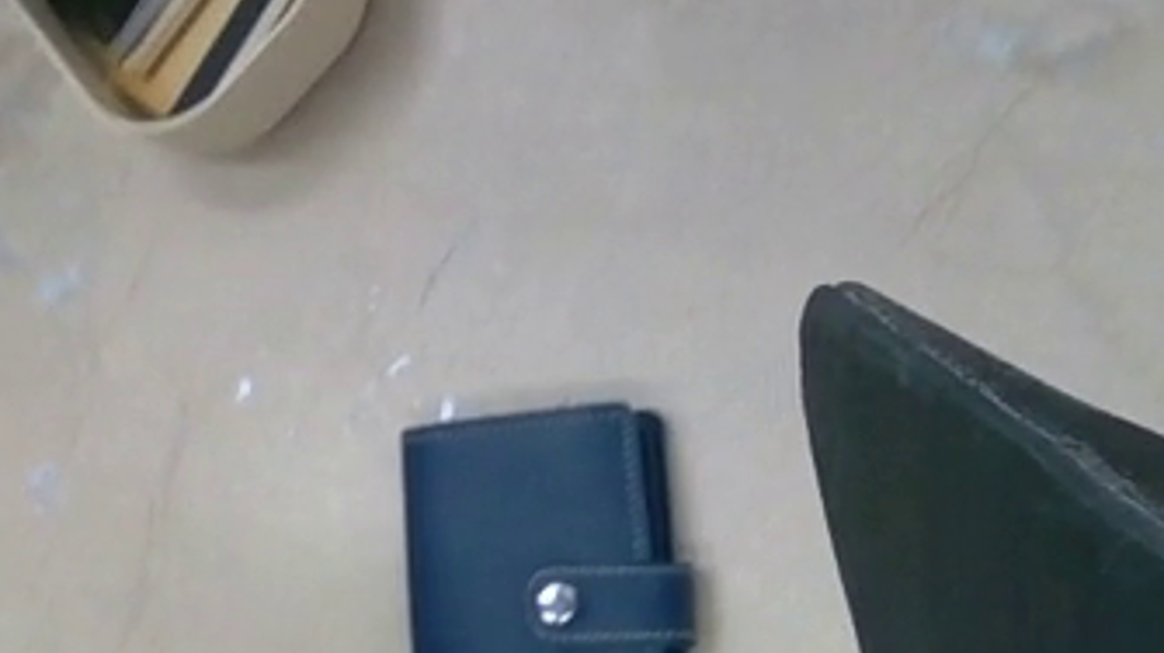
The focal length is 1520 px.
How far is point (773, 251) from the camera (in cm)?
41.8
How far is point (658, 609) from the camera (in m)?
0.391
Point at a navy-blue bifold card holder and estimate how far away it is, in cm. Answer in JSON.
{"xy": [550, 581], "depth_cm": 40.3}
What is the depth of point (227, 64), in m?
0.495
